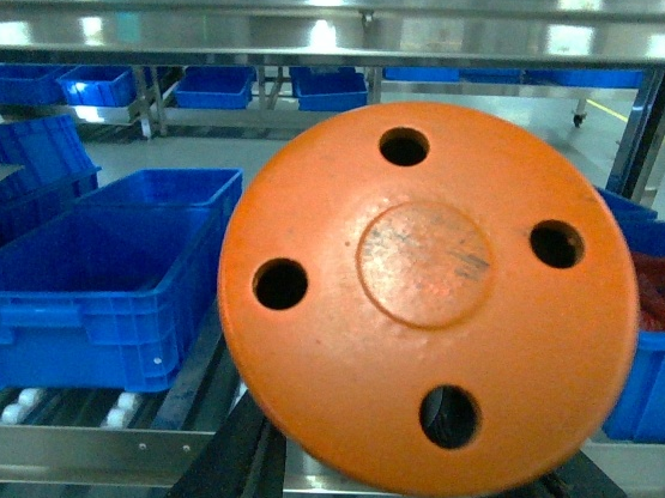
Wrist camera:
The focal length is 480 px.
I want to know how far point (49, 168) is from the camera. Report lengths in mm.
1216

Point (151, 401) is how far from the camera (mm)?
706

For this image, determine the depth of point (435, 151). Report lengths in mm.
78

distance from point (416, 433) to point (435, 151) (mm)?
44

